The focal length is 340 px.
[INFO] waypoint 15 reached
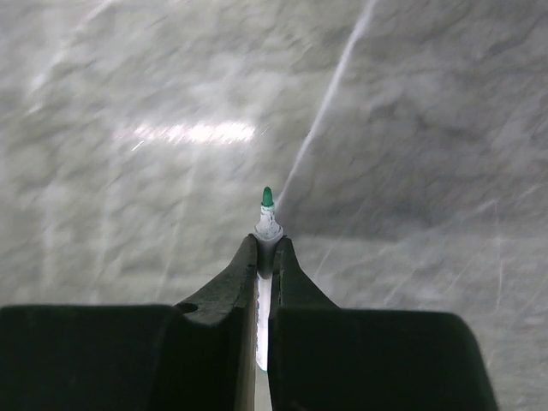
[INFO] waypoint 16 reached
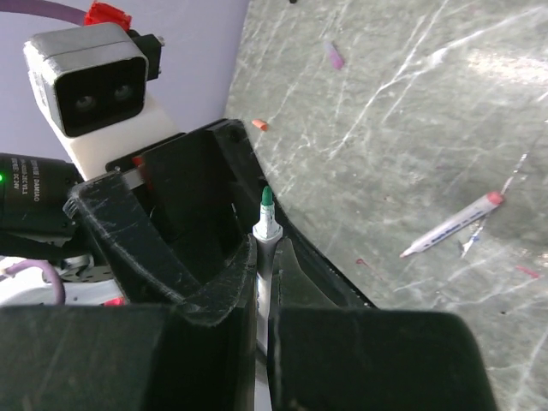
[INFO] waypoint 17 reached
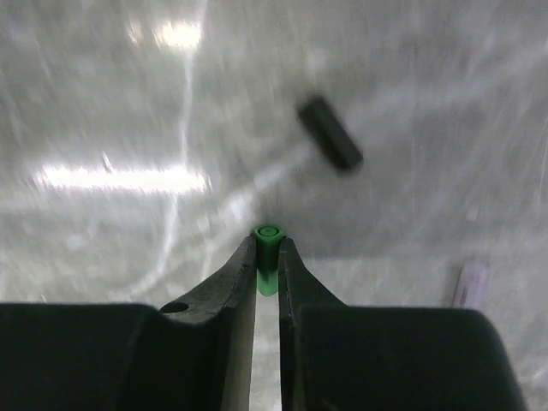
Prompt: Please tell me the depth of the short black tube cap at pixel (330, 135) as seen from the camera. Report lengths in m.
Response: 0.123

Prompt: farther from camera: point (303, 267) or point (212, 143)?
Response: point (212, 143)

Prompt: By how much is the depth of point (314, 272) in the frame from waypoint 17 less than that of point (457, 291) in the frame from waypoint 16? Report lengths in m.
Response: 0.151

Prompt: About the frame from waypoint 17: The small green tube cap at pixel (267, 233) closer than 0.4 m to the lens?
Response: Yes.

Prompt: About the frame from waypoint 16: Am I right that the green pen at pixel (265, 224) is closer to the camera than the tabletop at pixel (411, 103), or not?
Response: Yes.

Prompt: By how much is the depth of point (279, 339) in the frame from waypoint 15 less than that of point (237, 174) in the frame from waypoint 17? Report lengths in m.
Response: 0.103

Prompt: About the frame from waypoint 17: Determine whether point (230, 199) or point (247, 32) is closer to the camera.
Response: point (247, 32)

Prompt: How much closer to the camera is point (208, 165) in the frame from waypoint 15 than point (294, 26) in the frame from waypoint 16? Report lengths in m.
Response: 0.339

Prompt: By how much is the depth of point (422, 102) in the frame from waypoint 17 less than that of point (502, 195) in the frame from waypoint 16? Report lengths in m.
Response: 0.154

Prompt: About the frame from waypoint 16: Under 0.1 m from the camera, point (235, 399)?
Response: Yes.

